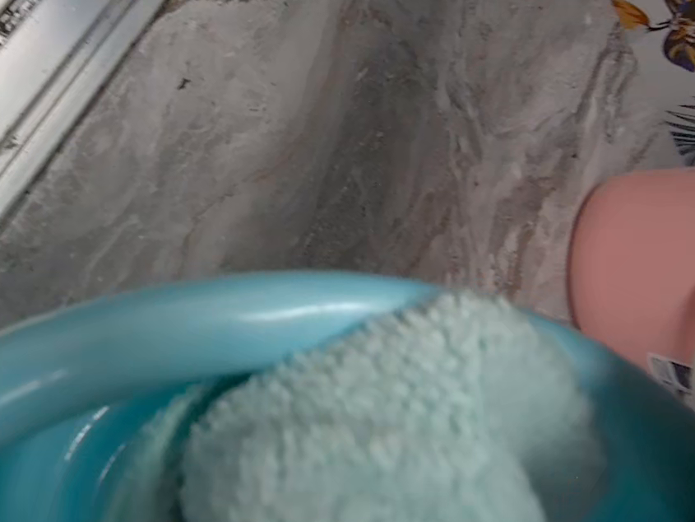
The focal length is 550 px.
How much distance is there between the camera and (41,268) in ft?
0.741

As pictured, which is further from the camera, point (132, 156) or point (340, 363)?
point (132, 156)

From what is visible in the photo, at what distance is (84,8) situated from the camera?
0.225 metres

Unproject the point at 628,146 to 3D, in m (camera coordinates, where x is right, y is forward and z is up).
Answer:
(0.301, 0.639, 0.120)

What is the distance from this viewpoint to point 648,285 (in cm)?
49.0

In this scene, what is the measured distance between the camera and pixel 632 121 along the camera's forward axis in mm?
639

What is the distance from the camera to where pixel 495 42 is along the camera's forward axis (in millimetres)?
452

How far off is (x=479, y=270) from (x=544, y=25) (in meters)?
0.220

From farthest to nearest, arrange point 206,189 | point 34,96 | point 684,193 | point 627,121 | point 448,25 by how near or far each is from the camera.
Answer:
point 627,121, point 684,193, point 448,25, point 206,189, point 34,96

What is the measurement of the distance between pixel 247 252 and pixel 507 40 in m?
0.296

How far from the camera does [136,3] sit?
0.791 ft

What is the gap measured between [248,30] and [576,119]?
381mm

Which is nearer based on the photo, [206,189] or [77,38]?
[77,38]

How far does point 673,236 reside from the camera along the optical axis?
1.564 feet

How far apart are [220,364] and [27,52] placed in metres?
0.207

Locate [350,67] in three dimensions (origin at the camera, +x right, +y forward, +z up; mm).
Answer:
(1, 338, 113)

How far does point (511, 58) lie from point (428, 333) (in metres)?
0.449

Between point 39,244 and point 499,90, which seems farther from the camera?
point 499,90

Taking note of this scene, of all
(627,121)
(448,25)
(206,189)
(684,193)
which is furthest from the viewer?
(627,121)

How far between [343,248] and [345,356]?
28.8 centimetres

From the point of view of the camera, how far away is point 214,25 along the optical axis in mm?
268

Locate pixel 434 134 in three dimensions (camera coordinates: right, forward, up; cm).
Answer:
(6.1, 40.5, 8.7)

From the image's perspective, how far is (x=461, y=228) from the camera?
17.32 inches
